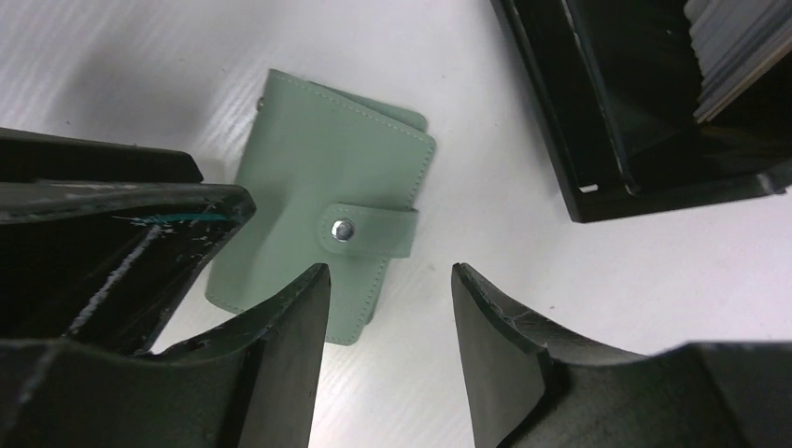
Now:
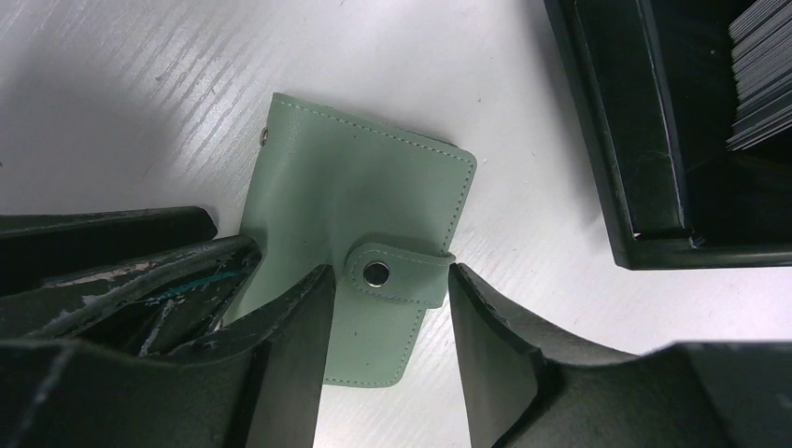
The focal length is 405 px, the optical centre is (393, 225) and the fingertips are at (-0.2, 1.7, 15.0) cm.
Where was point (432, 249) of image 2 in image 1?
[398, 205]
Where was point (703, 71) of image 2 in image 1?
[663, 51]
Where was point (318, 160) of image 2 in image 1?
[302, 127]
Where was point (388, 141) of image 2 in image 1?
[361, 117]
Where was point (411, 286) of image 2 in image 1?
[376, 238]
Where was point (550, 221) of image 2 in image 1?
[512, 185]
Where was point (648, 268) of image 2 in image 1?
[596, 220]
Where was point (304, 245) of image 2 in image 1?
[286, 201]
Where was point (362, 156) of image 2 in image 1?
[339, 127]
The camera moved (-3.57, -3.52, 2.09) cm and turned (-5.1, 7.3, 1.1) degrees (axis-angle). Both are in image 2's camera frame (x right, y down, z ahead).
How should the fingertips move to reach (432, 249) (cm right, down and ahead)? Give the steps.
Same point in image 1: (398, 205)
Lens distortion: small
Corrected for the turn = (398, 205) rotated by (5.1, -7.3, -1.1) degrees = (345, 169)
Shift in x = 345 − 432 = -87 px
Pixels from centre = 345 − 393 = -48 px
Depth = (focal length × move right − pixels from centre × move ahead) / shift = (405 × (-3.57) − (-48) × 2.09) / (-87) = (-1445.85 − (-100.32)) / (-87) = -1345.53 / (-87) = 15.5 cm
Right of the camera = (x − centre x) × depth / focal length = (432 − 393) × 15.5 / 405 = 1.5 cm
Down from the camera = (y − centre y) × depth / focal length = (249 − 225) × 15.5 / 405 = 0.9 cm
Offset = (right, down, depth) − fingertips = (1.5, 0.9, 15.5) − (-0.2, 1.7, 15.0) = (1.7, -0.8, 0.5) cm
Would closing now pinch that exact spot? maybe
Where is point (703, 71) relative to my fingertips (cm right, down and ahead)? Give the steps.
Same point in image 1: (663, 51)
Lens distortion: small
Corrected for the turn = (663, 51) rotated by (5.1, -7.3, -1.1) degrees = (600, 17)
Shift in x = 600 − 703 = -103 px
Pixels from centre = 600 − 393 = 207 px
Depth = (focal length × move right − pixels from centre × move ahead) / shift = (405 × (-3.57) − 207 × 2.09) / (-103) = (-1445.85 − 432.63) / (-103) = -1878.48 / (-103) = 18.2 cm
Right of the camera ≈ 14.1 cm
Down from the camera ≈ -7.1 cm
Offset = (right, down, depth) − fingertips = (14.1, -7.1, 18.2) − (-0.2, 1.7, 15.0) = (14.3, -8.8, 3.2) cm
Would closing now pinch that exact spot? no
